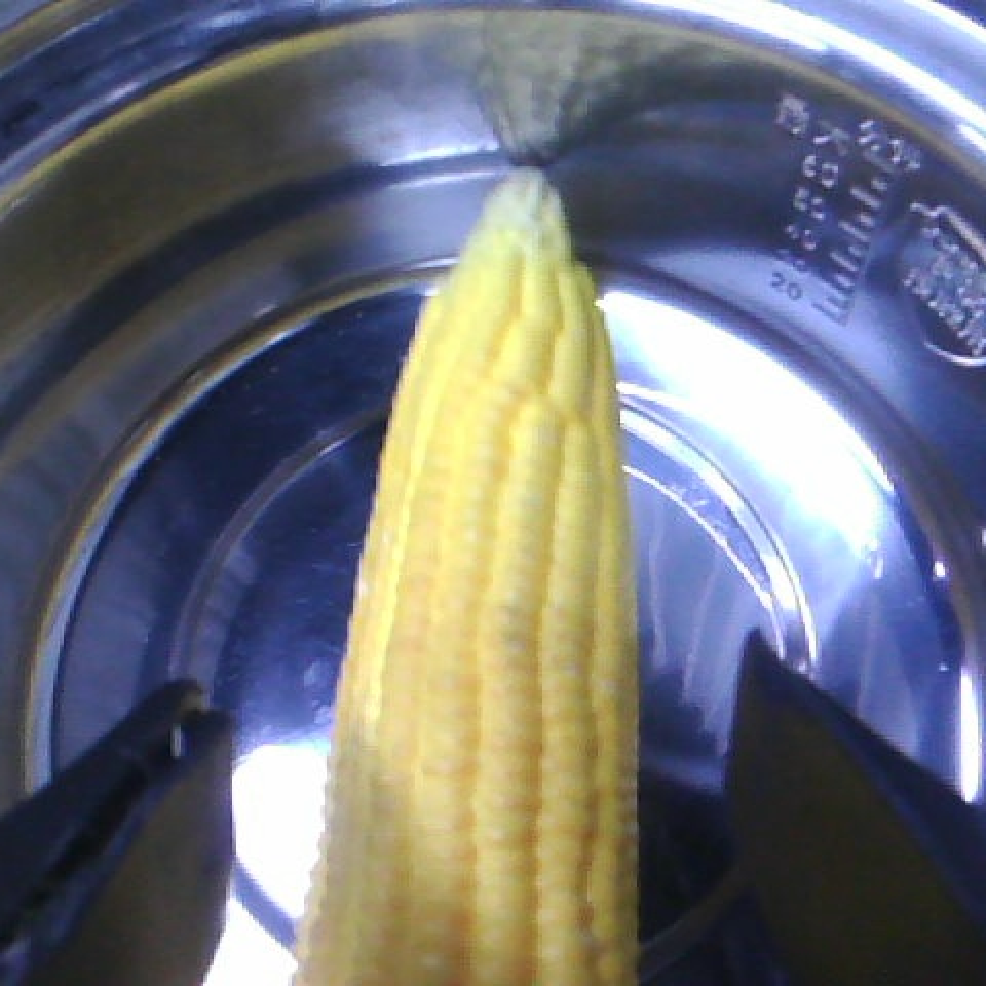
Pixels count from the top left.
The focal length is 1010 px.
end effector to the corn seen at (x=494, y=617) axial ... 0.5 inches
